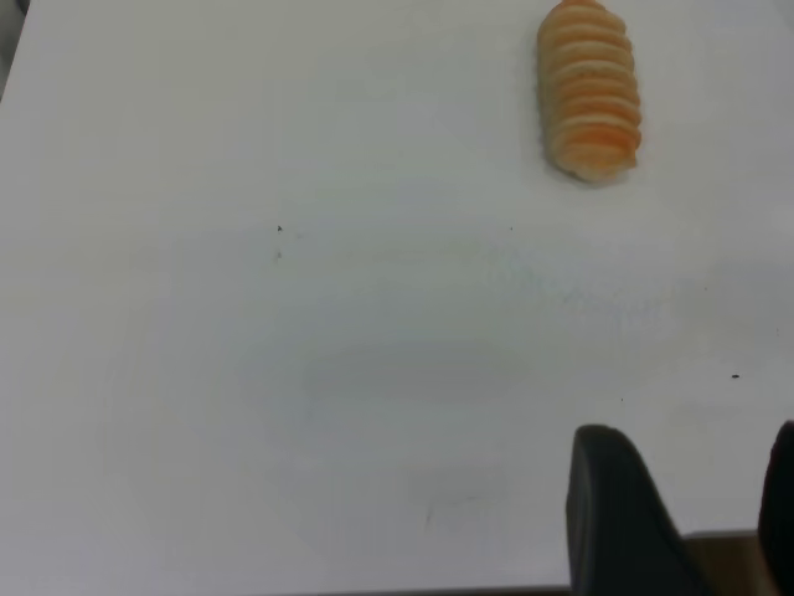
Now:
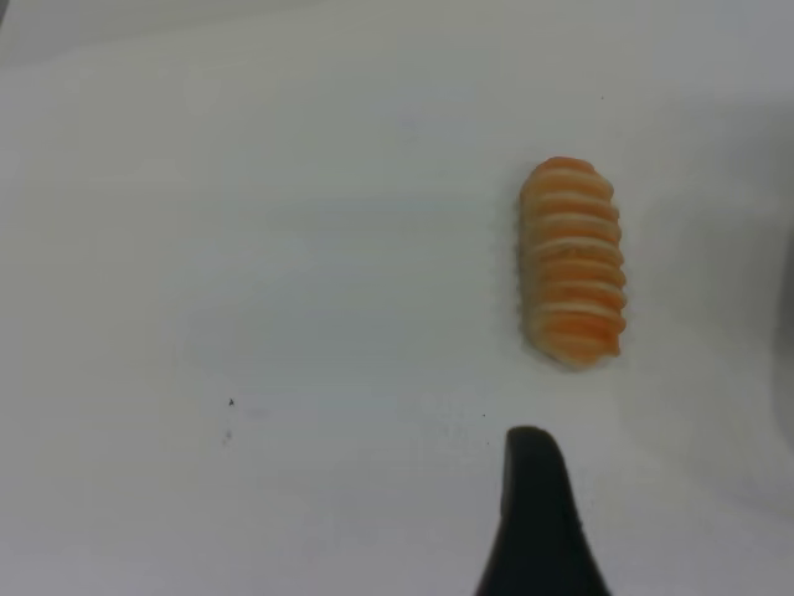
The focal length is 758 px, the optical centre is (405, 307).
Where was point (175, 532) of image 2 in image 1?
[236, 335]
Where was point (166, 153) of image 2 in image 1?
[205, 25]
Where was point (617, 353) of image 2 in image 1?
[635, 164]
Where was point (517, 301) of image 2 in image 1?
[539, 132]
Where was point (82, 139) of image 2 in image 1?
[128, 18]
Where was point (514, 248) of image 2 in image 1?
[533, 88]
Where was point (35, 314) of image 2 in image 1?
[97, 165]
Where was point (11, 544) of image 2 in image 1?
[91, 350]
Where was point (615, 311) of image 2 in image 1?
[632, 124]
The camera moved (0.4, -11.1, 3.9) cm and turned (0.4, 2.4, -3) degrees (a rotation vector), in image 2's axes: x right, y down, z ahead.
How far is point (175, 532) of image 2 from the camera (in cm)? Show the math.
In image 1: (236, 335)
Lens distortion: small
With the camera's turn undone = (236, 335) rotated by (-0.4, -2.4, 3) degrees = (201, 331)
Shift in y = 331 - 532 = -201 px
Pixels from centre = 331 - 307 = 24 px
Depth = (focal length * move down - pixels from centre * move ahead) / shift = (758 * (-11.1) - 24 * 3.9) / (-201) = (-8413.8 - 93.6) / (-201) = -8507.4 / (-201) = 42.3 cm
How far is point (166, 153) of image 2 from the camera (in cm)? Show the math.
In image 1: (205, 25)
Lens distortion: small
With the camera's turn undone = (205, 25) rotated by (-0.4, -2.4, 3) degrees = (186, 17)
Shift in y = 17 - 153 = -136 px
Pixels from centre = 17 - 307 = -290 px
Depth = (focal length * move down - pixels from centre * move ahead) / shift = (758 * (-11.1) - (-290) * 3.9) / (-136) = (-8413.8 - (-1131)) / (-136) = -7282.8 / (-136) = 53.6 cm
